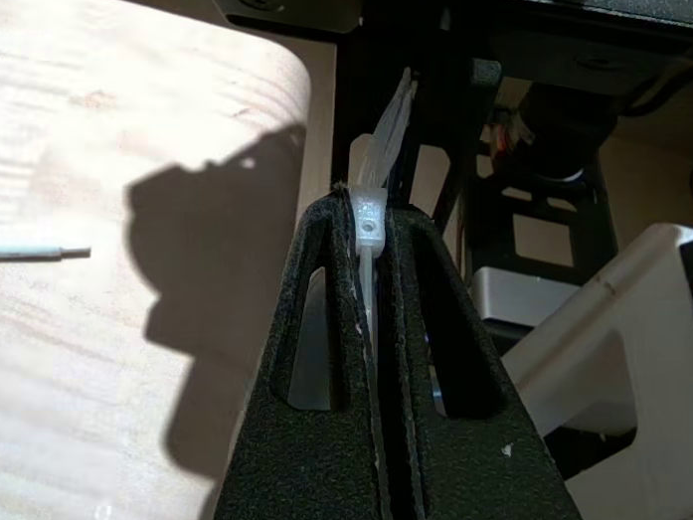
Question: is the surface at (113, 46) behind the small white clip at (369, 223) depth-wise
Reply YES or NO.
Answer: YES

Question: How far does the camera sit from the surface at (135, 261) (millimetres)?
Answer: 289 mm

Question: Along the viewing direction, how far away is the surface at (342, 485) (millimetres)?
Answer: 76 mm

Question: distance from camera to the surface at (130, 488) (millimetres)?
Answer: 238 mm

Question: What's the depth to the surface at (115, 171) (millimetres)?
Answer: 312 mm

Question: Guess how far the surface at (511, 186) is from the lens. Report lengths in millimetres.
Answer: 645 mm

